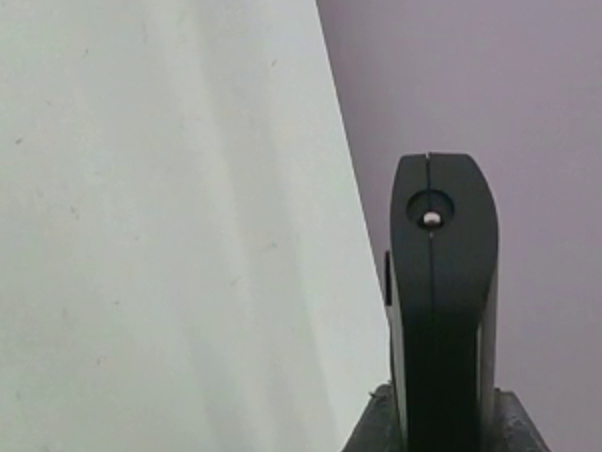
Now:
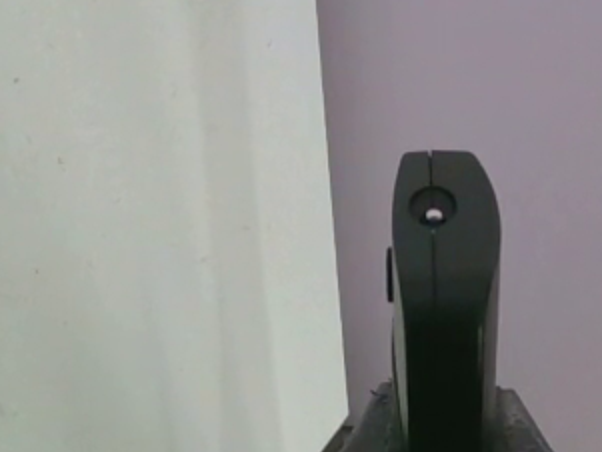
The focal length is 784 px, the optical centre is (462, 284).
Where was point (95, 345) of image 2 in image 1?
[132, 378]
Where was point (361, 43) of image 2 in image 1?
[369, 45]
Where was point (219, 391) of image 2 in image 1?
[266, 405]
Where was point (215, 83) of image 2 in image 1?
[221, 110]
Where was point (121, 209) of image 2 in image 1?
[140, 246]
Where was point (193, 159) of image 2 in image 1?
[208, 187]
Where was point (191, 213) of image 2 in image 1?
[213, 239]
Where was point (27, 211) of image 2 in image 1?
[46, 262]
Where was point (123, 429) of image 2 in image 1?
out of view
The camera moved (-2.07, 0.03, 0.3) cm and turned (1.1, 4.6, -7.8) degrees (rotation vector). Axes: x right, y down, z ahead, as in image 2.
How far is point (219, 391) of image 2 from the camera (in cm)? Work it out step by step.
Match in image 1: (266, 405)
Lens distortion: small
With the camera's turn undone = (266, 405) rotated by (-1.1, -4.6, 7.8) degrees = (181, 391)
Shift in x = 181 − 219 = -38 px
Pixels from centre = 181 − 462 = -281 px
Depth = (focal length × move right − pixels from centre × move ahead) / shift = (784 × (-2.07) − (-281) × 0.3) / (-38) = (-1622.88 − (-84.3)) / (-38) = -1538.58 / (-38) = 40.5 cm
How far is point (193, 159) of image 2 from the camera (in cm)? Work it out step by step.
Match in image 1: (208, 187)
Lens distortion: small
With the camera's turn undone = (208, 187) rotated by (-1.1, -4.6, 7.8) degrees = (153, 161)
Shift in x = 153 − 193 = -40 px
Pixels from centre = 153 − 462 = -309 px
Depth = (focal length × move right − pixels from centre × move ahead) / shift = (784 × (-2.07) − (-309) × 0.3) / (-40) = (-1622.88 − (-92.7)) / (-40) = -1530.18 / (-40) = 38.3 cm
